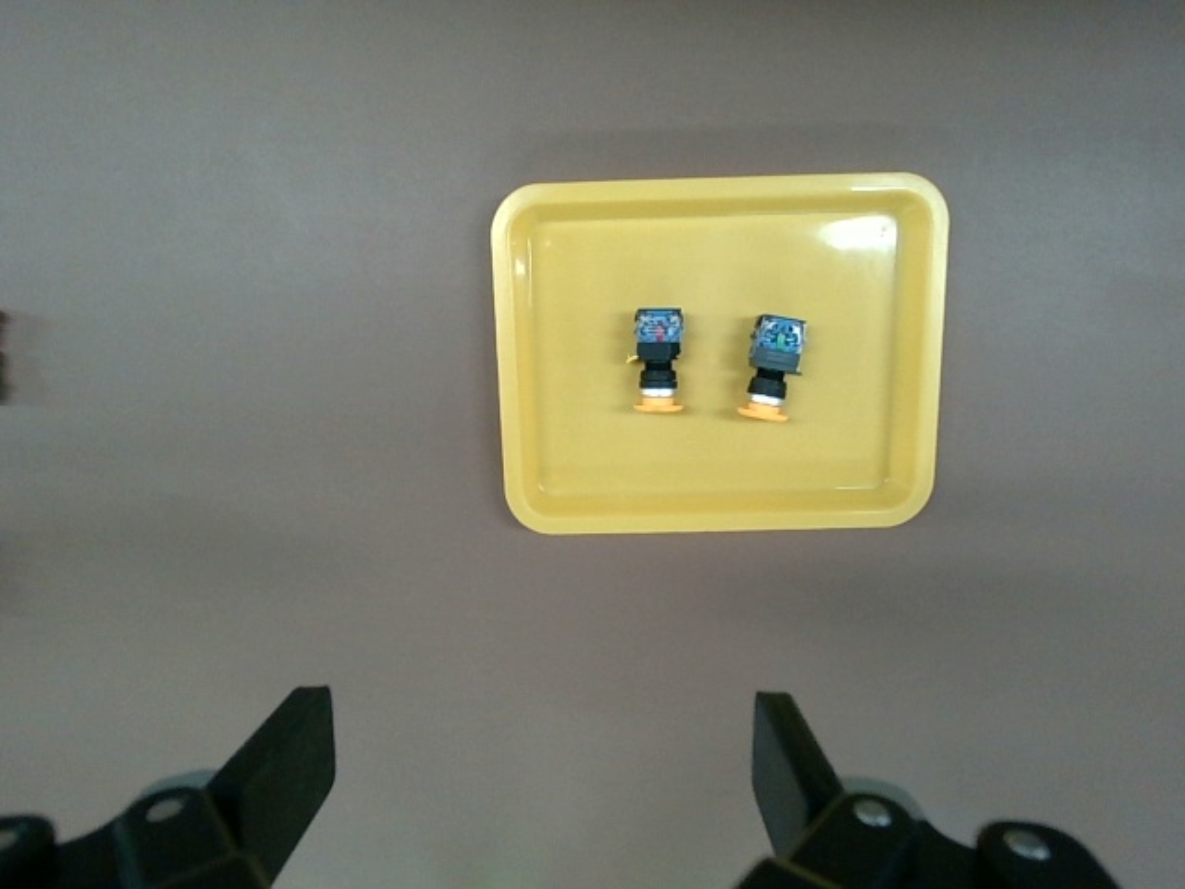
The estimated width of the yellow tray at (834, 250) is 33 cm.
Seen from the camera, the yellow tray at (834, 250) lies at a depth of 54 cm.
